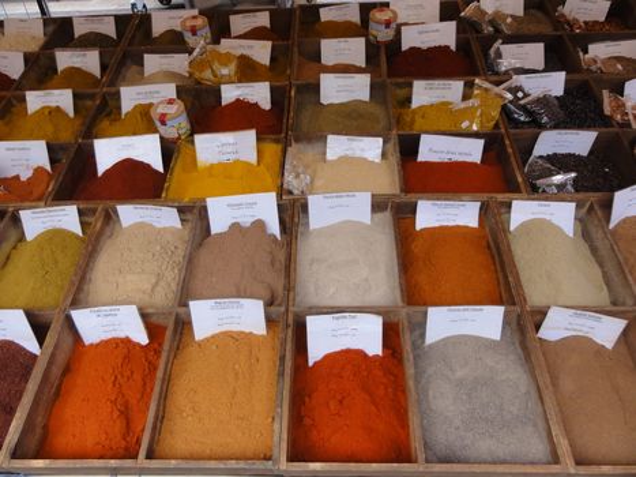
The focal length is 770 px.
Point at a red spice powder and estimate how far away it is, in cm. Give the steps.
Location: (350, 405)
Endpoints: (320, 461), (394, 323)
Apparent size = sqrt((394 - 320)^2 + (461 - 323)^2) = 157 px
Physical size: about 24.4 cm
Depth = focal length * physical size / apparent size = 770 * 24.4 / 157 = 119.7 cm
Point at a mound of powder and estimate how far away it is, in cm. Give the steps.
Location: (478, 401)
Endpoints: (414, 326), (531, 462)
Apparent size = sqrt((531 - 414)^2 + (462 - 326)^2) = 179 px
Physical size: about 28.5 cm
Depth = focal length * physical size / apparent size = 770 * 28.5 / 179 = 122.6 cm
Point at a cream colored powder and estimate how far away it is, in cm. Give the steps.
Location: (347, 265)
Endpoints: (297, 274), (395, 255)
Apparent size = sqrt((395 - 297)^2 + (274 - 255)^2) = 100 px
Physical size: about 18.1 cm
Depth = focal length * physical size / apparent size = 770 * 18.1 / 100 = 139.4 cm
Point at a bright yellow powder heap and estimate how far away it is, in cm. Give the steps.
Location: (224, 175)
Endpoints: (169, 183), (279, 168)
Apparent size = sqrt((279 - 169)^2 + (183 - 168)^2) = 111 px
Physical size: about 22.4 cm
Depth = focal length * physical size / apparent size = 770 * 22.4 / 111 = 155.4 cm
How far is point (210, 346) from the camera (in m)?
1.28
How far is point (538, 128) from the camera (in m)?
1.66
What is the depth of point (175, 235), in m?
1.47
